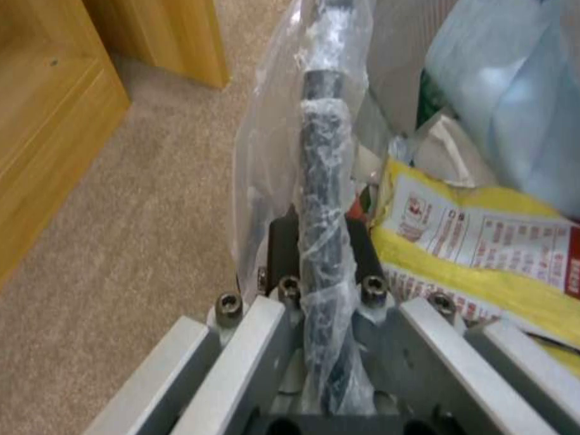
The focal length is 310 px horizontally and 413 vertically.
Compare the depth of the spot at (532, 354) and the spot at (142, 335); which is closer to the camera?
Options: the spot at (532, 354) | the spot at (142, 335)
the spot at (532, 354)
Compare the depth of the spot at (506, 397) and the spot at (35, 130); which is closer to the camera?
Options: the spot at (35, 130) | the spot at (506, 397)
the spot at (506, 397)
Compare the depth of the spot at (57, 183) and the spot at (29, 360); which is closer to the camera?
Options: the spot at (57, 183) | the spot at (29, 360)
the spot at (29, 360)
